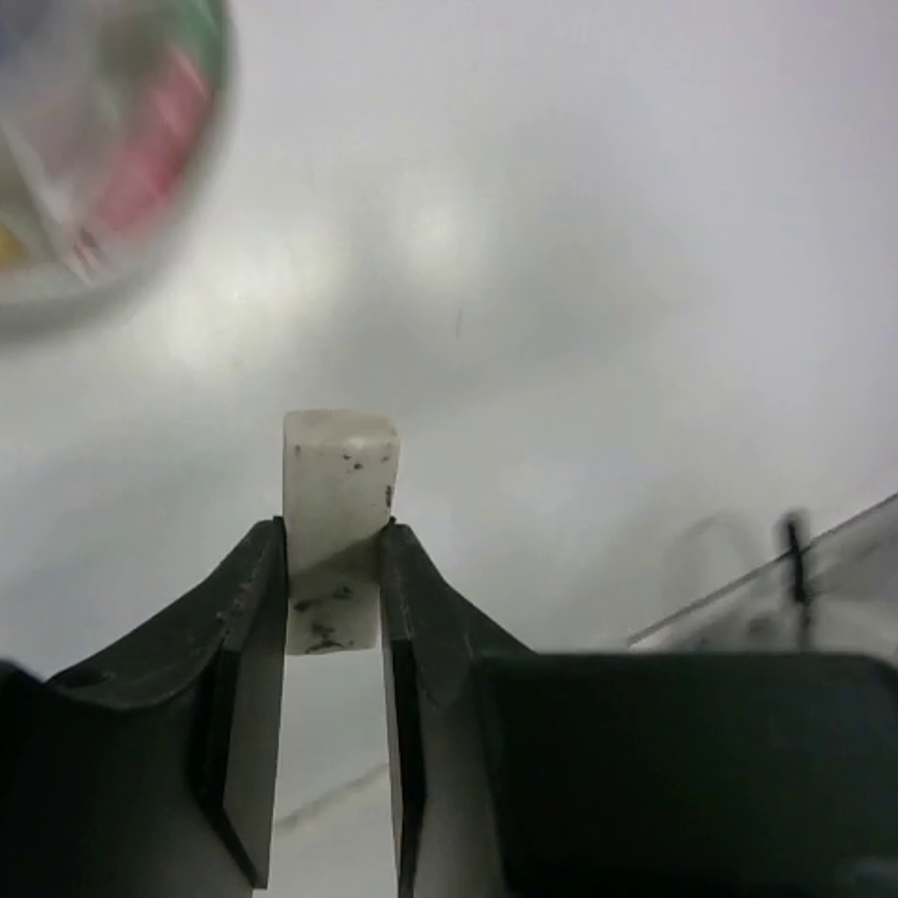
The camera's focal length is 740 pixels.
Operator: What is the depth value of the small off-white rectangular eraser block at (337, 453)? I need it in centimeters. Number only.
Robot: 13.0
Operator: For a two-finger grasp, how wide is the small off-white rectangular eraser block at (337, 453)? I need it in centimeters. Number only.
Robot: 1.7
